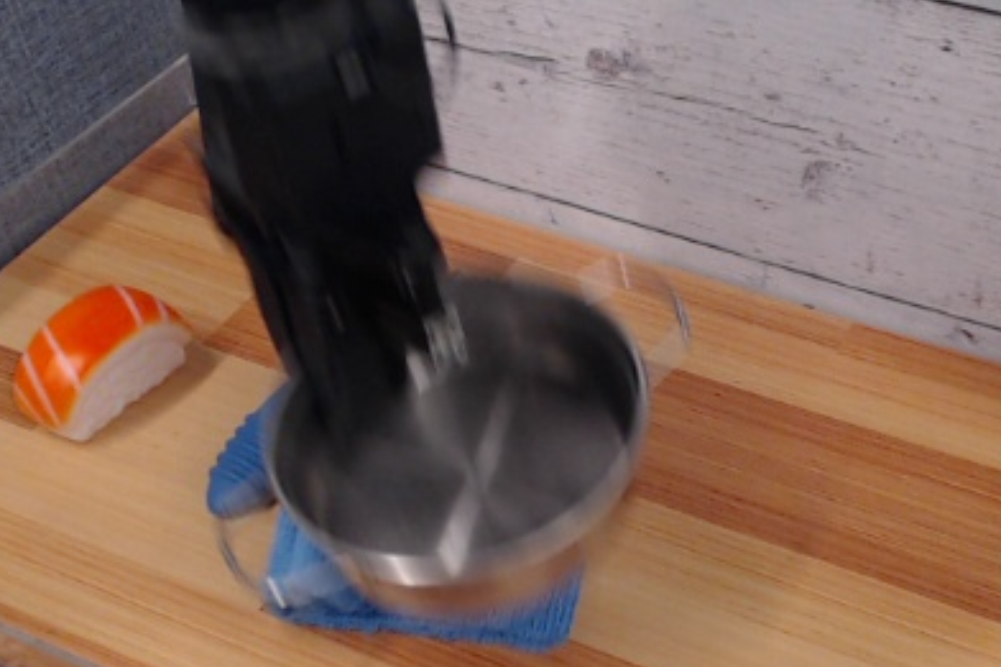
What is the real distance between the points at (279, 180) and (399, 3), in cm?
5.1
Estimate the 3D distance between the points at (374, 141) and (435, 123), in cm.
1.9
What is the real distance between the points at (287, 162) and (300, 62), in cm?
2.4
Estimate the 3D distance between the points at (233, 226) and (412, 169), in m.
0.06
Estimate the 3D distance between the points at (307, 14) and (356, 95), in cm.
2.6
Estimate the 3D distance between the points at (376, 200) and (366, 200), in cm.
0.3
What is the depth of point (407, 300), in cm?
37.8
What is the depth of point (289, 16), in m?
0.35
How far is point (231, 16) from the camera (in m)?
0.36
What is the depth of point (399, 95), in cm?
38.5
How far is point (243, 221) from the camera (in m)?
0.42
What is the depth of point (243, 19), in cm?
35.6
